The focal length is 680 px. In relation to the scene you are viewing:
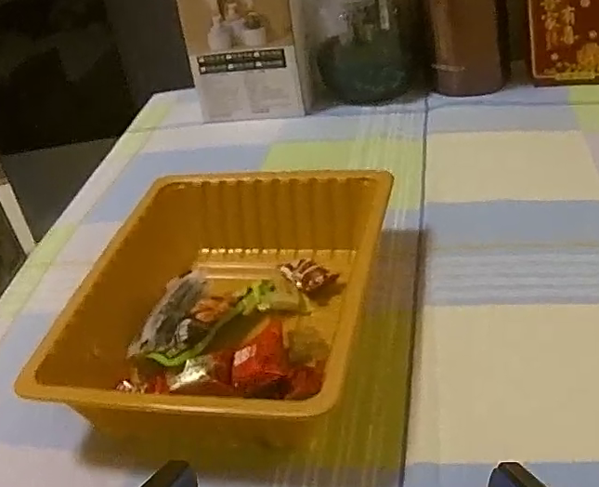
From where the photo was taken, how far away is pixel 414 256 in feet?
1.87

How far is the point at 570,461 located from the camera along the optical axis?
372 mm

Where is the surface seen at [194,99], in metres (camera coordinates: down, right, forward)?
(-0.200, -0.146, 0.947)

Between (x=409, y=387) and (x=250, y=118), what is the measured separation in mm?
494

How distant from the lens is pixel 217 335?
1.723 ft

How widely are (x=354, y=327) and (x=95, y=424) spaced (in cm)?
19.1

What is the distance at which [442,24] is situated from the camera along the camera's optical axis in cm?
78.3

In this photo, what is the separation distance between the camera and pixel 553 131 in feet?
2.32

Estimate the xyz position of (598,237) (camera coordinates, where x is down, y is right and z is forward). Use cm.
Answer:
(-0.8, 24.8, 54.2)

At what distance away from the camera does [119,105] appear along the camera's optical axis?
3.590 feet

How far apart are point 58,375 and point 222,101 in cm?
48.6

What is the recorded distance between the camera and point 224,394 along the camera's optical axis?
0.45m

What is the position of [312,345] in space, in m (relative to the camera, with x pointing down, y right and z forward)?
(0.071, 0.009, 0.483)

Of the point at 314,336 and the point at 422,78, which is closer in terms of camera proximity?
the point at 314,336

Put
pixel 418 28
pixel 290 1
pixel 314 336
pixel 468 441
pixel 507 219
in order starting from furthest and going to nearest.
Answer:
pixel 418 28 → pixel 290 1 → pixel 507 219 → pixel 314 336 → pixel 468 441

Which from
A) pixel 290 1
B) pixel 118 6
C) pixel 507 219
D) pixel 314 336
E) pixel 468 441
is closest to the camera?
pixel 468 441

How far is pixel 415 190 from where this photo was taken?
25.79 inches

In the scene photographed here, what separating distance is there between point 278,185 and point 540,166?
263 mm

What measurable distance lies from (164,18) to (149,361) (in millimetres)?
888

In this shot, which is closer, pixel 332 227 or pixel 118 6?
pixel 332 227

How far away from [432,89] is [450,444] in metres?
0.55

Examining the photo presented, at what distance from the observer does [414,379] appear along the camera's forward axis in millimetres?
455

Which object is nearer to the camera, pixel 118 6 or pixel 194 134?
pixel 194 134
